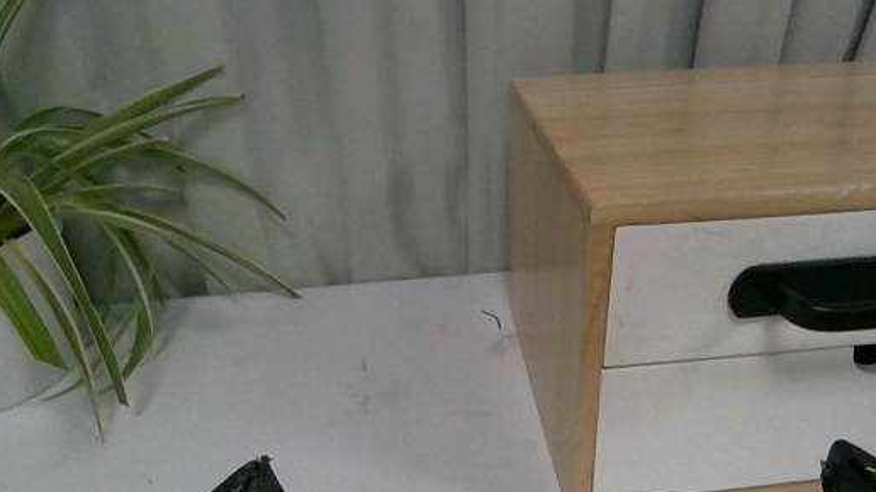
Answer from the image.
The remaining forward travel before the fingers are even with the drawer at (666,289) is 20.9 cm.
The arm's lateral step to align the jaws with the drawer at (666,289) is 8.6 cm to the right.
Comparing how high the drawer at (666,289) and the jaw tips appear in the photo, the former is higher.
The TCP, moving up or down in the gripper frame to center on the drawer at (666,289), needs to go 8.6 cm down.
